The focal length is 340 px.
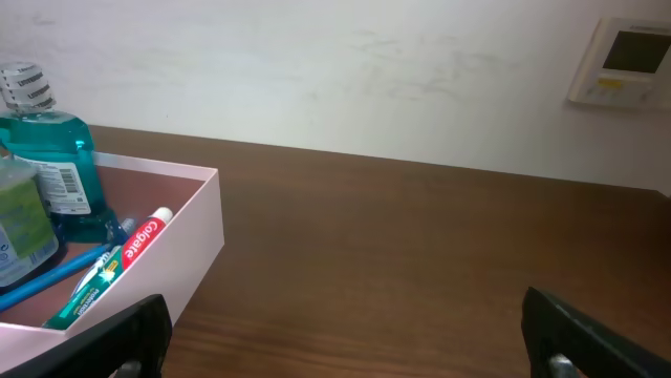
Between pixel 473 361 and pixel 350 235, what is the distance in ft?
0.600

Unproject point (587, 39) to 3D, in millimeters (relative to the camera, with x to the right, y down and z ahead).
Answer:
(382, -222, 504)

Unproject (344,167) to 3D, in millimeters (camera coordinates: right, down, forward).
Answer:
(20, -34, 571)

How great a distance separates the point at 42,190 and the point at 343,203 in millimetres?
326

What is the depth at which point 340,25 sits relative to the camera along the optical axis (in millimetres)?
524

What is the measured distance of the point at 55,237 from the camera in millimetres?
316

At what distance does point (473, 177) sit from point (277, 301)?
422mm

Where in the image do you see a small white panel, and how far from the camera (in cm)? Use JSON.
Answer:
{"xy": [624, 61], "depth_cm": 50.6}

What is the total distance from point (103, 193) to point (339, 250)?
0.851 feet

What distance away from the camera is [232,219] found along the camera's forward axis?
0.413m

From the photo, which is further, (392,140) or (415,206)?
(392,140)

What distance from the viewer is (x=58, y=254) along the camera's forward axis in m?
0.324

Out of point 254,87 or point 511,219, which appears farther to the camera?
point 254,87

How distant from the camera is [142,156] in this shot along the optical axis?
53.6 centimetres

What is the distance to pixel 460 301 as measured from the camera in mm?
334

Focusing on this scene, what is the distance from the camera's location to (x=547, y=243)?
437 millimetres

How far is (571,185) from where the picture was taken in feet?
1.979

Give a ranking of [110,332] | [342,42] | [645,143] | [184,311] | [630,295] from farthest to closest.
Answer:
[645,143] → [342,42] → [630,295] → [184,311] → [110,332]
